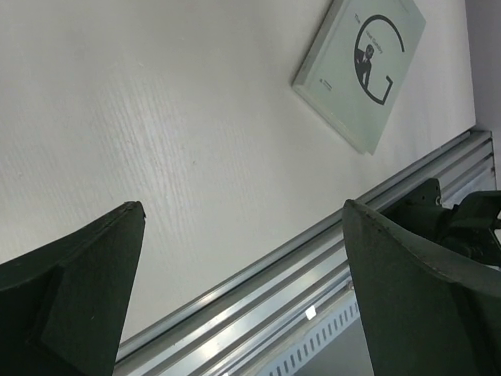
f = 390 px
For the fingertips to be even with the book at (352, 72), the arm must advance 29.9 cm.
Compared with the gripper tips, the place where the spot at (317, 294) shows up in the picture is lower.
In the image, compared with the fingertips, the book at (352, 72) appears higher.
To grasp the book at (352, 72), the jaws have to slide right.
